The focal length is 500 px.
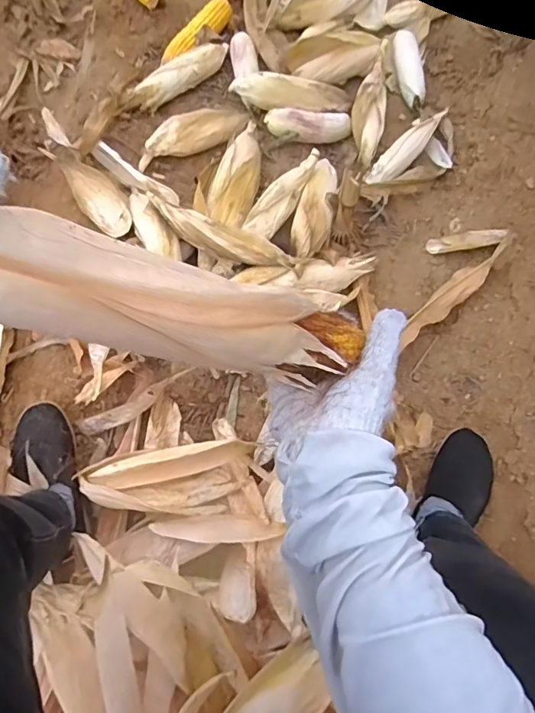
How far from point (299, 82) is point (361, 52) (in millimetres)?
175

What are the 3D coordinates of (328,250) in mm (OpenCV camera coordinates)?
(111, -195, 905)

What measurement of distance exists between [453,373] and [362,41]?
0.72 metres

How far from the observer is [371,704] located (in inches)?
11.43

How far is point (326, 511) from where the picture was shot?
0.33 meters

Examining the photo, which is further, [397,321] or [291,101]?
[291,101]

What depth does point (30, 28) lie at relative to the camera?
3.598ft

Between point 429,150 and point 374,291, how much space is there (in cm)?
33.1

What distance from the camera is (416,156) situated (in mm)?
990

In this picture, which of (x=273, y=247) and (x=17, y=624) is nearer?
(x=17, y=624)

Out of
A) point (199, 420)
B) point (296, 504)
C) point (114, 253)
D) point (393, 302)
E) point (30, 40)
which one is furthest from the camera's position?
point (30, 40)

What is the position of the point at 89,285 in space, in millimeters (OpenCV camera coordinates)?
(-83, -33, 232)

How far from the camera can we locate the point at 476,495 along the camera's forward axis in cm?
75.6

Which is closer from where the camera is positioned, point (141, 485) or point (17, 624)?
point (17, 624)

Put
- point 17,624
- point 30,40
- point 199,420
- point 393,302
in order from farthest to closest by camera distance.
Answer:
point 30,40, point 393,302, point 199,420, point 17,624

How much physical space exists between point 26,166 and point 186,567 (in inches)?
33.40

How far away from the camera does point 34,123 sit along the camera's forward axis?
104.3 cm

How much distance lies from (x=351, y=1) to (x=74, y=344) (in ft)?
3.21

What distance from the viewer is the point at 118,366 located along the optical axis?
2.619 feet

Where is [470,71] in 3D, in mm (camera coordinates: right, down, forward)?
(431, -606, 1051)

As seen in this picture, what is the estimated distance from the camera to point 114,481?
76.8 cm

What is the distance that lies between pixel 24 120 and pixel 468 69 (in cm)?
94.4

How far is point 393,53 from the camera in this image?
1.06 metres
